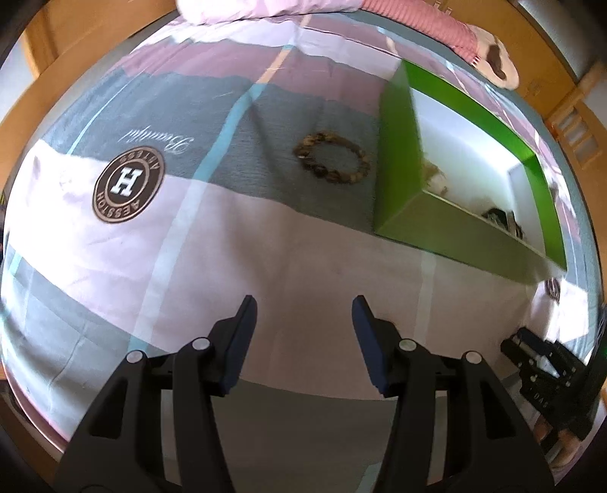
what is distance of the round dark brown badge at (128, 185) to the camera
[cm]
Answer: Approximately 16.3 cm.
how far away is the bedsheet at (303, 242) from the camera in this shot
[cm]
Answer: It's roughly 17.5 cm from the lens.
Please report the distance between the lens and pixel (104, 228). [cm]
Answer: Its depth is about 14.7 cm.
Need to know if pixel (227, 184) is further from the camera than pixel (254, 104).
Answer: no
